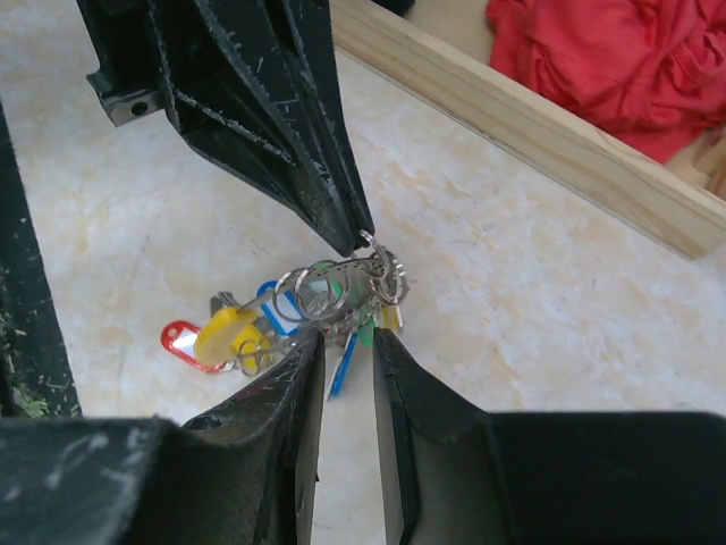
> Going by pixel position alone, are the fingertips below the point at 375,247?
yes
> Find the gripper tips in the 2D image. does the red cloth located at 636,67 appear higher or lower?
higher
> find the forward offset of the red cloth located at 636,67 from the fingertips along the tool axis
roughly 26.0 cm
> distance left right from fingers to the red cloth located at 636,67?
21.6 cm to the right
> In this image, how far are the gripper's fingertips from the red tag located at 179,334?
roughly 18.6 cm
